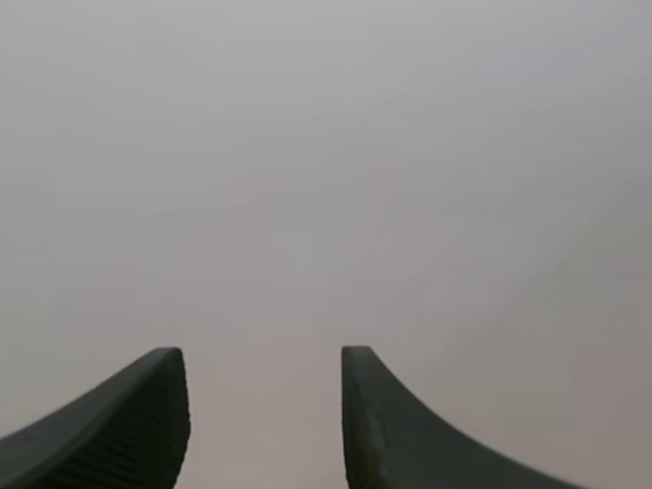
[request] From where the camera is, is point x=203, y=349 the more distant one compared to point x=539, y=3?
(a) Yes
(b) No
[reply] (a) Yes
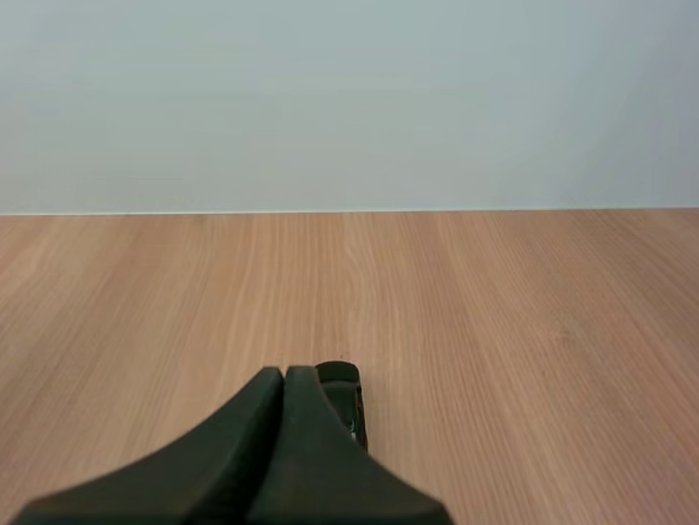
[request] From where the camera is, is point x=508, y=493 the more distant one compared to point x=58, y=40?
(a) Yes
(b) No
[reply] (b) No
